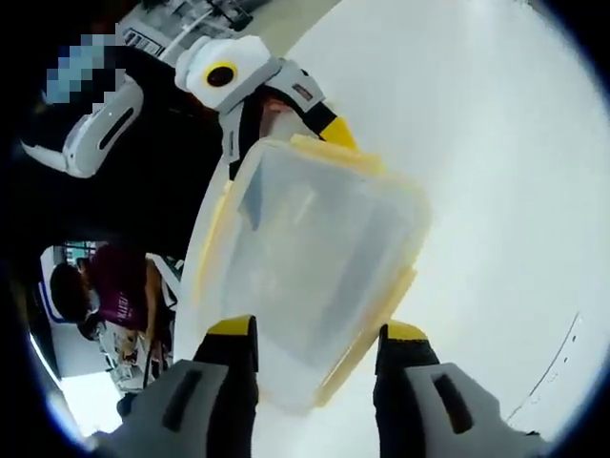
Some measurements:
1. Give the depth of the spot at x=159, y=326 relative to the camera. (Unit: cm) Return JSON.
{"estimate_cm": 58.5}
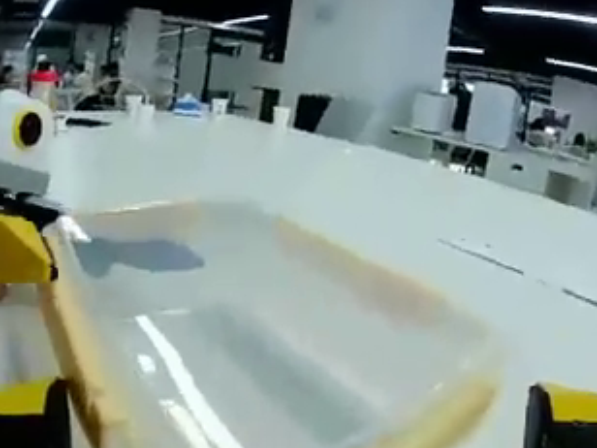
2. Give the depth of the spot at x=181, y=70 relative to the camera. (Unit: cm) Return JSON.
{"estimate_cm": 549.1}
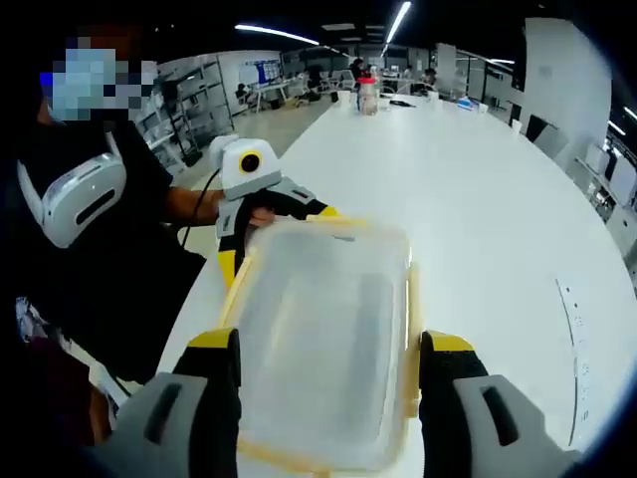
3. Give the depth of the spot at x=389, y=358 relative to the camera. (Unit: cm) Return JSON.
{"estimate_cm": 17.8}
